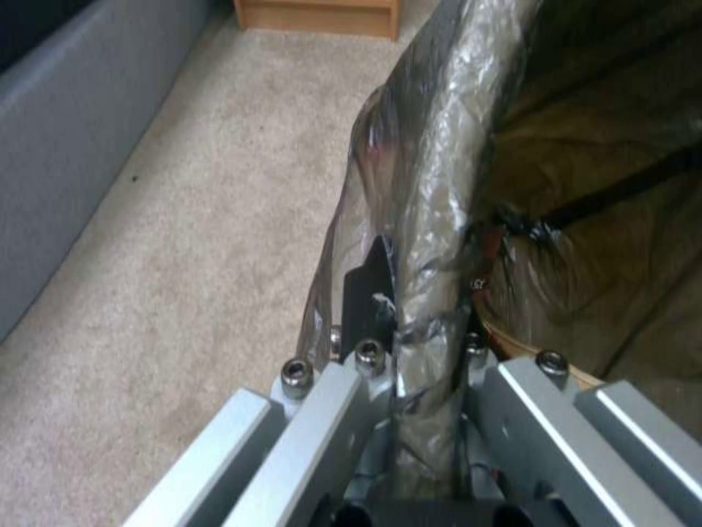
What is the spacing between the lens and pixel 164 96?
75.4cm

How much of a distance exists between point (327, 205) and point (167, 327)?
10.85 inches

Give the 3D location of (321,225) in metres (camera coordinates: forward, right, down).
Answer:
(0.573, -0.045, -0.050)

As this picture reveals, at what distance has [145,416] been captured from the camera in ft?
1.446

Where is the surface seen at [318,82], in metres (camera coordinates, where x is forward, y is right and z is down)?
(0.767, -0.067, -0.299)

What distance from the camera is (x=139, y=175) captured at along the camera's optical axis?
649 mm

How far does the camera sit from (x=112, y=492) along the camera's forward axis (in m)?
0.404

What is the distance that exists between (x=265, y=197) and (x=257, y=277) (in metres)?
0.127

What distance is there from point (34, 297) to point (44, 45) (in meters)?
0.269

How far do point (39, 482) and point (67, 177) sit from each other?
1.056 ft

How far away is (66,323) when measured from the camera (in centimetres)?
50.6

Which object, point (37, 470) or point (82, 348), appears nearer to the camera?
point (37, 470)

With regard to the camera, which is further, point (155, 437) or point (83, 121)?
point (83, 121)

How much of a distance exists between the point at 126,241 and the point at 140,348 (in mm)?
165

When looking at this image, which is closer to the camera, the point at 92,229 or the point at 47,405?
the point at 47,405

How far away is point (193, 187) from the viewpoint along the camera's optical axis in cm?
62.8

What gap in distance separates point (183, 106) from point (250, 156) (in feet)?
0.689

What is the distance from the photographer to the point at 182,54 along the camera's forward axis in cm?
80.0

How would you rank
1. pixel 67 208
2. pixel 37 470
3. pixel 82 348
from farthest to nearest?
pixel 67 208
pixel 82 348
pixel 37 470

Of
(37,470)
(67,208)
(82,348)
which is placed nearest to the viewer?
(37,470)

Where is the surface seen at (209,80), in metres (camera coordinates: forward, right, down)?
(0.789, -0.312, -0.313)

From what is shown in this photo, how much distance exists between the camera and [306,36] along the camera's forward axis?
864 mm

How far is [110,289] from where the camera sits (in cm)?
53.2
